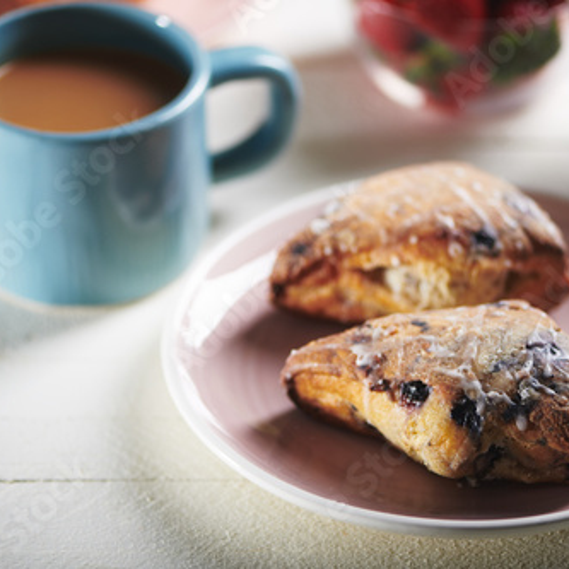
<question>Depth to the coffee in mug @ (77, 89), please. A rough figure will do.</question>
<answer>It's 61 cm away.</answer>
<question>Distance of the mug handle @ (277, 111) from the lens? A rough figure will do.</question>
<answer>Estimated at 64 cm.</answer>
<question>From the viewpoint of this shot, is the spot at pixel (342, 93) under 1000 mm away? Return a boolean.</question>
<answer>true</answer>
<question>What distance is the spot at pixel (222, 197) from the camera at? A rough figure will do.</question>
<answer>I'd estimate 67 cm.</answer>
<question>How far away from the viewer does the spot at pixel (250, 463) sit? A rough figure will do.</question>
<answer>52 cm or so.</answer>
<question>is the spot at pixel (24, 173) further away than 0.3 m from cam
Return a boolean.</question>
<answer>true</answer>
